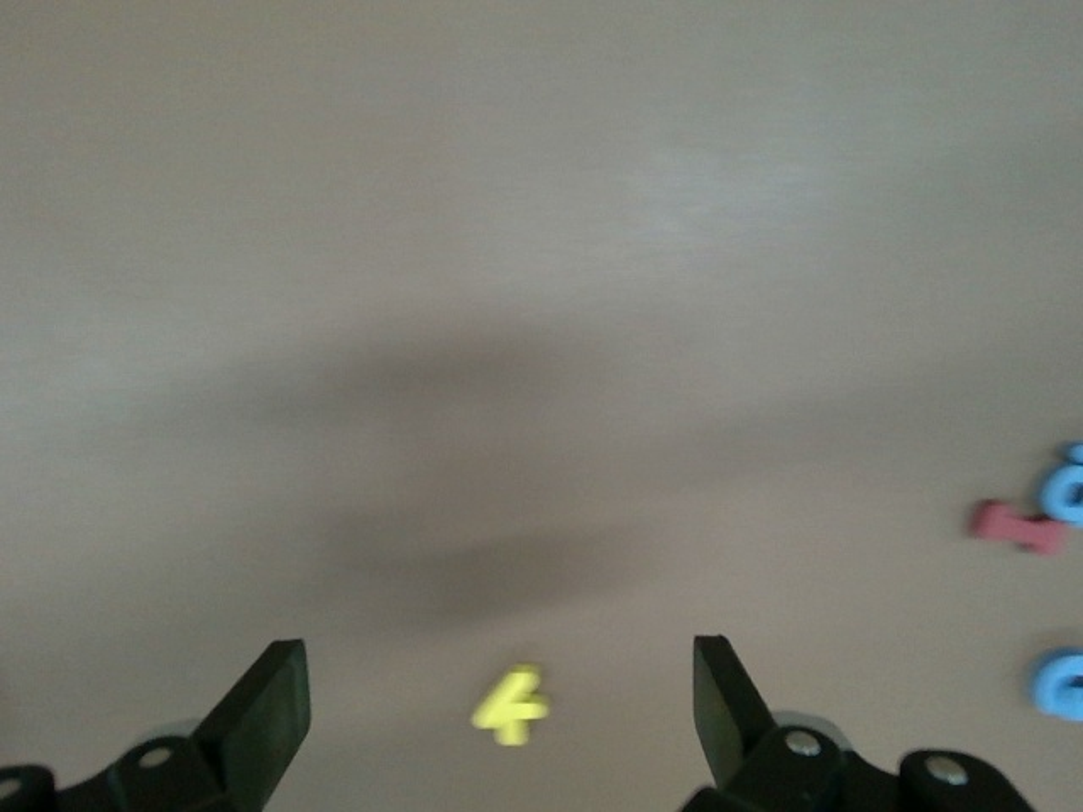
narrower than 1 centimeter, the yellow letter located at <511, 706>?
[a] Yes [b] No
b
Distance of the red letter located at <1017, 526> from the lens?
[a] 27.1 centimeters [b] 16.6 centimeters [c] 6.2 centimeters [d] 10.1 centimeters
a
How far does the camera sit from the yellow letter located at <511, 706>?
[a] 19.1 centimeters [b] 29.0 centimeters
b
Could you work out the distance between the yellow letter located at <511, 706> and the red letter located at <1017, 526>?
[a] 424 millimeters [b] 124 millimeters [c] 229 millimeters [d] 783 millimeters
c
